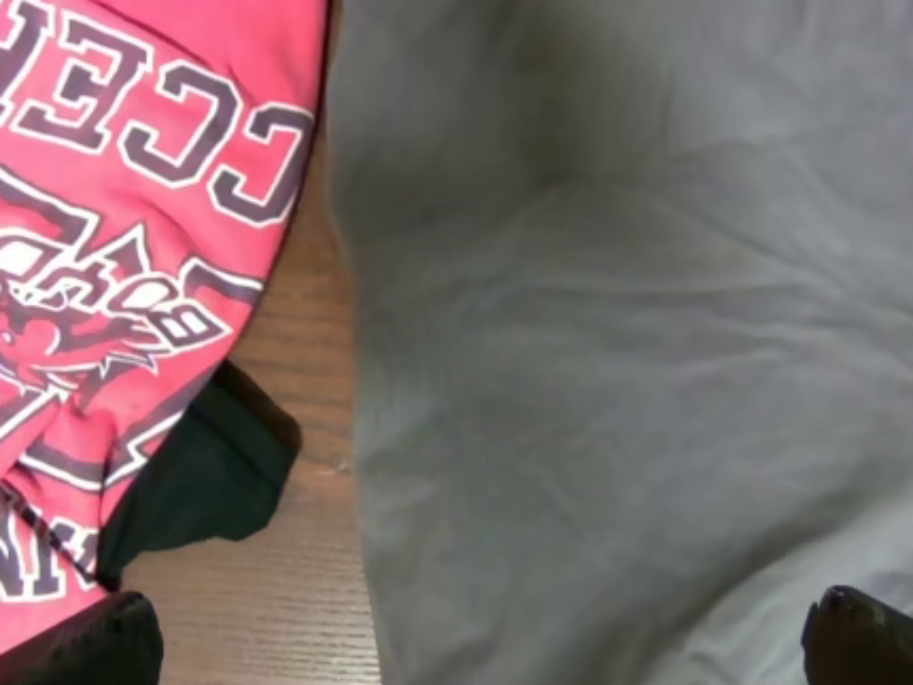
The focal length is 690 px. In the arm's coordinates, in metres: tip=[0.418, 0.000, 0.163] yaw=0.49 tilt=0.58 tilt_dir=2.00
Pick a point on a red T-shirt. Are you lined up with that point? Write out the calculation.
Red T-shirt: at (58, 141)
Spot straight below the gripper: (464, 523)
Gap right in the picture ≈ -0.150 m
Gap up in the picture ≈ 0.138 m
Picture right, in the arm's axes = (cos(yaw), sin(yaw)) = (cos(0.49), sin(0.49)) = (0.882, 0.471)
Picture up, in the arm's axes = (-sin(yaw), cos(yaw)) = (-0.471, 0.882)
Move = gap right × picture right + gap up × picture up = -0.150 × (0.882, 0.471) + 0.138 × (-0.471, 0.882) = (-0.197, 0.051) m
New position = tip + move = (0.418, 0.000) + (-0.197, 0.051) = (0.221, 0.051) m
Distance to move = √((-0.197)² + 0.051²) = 0.203 m
Lined up (within 0.02 m)? 0.203 ≥ 0.02, so no
